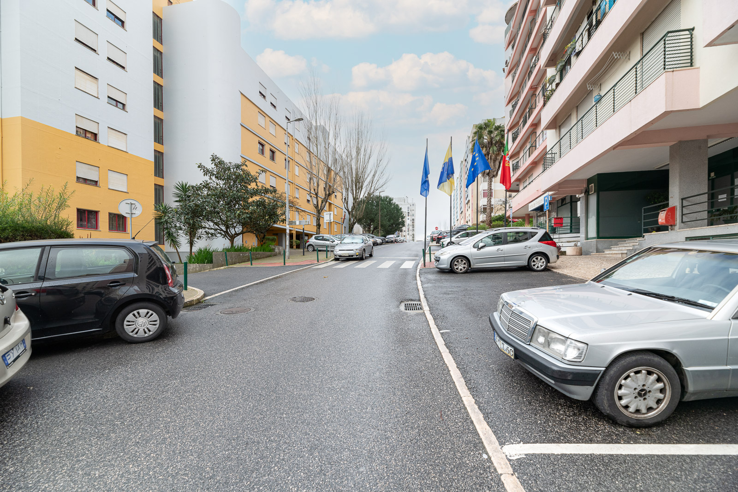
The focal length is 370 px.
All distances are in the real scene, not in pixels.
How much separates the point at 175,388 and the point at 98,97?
25534 millimetres

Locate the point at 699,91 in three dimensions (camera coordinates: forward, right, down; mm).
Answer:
(8883, 8014, -3753)

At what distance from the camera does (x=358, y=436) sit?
107 inches

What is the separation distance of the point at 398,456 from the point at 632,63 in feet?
54.7

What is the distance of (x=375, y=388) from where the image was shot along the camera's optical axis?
11.8 feet

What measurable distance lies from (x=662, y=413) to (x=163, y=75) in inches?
1341

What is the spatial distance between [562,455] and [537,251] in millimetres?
11421

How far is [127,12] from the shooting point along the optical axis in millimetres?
24281

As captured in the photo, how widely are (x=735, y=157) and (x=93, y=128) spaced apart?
1204 inches

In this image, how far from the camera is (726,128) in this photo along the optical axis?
1055 centimetres

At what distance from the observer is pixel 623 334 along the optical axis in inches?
109

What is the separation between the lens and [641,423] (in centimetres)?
279

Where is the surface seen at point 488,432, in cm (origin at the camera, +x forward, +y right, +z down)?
(273, 89, 139)

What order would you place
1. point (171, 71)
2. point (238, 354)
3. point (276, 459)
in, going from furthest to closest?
point (171, 71) → point (238, 354) → point (276, 459)

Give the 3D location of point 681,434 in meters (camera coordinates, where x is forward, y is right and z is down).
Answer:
(2.70, 2.30, 1.39)

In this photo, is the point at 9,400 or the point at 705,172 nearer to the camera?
the point at 9,400

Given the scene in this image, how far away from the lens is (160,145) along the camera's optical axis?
27422 millimetres

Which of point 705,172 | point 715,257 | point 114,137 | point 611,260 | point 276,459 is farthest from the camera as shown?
point 114,137

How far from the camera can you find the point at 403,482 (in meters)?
2.21

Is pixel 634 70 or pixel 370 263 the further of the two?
pixel 370 263

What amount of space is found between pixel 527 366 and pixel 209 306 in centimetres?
678

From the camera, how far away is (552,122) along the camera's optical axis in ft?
70.0

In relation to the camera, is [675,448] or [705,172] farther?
[705,172]
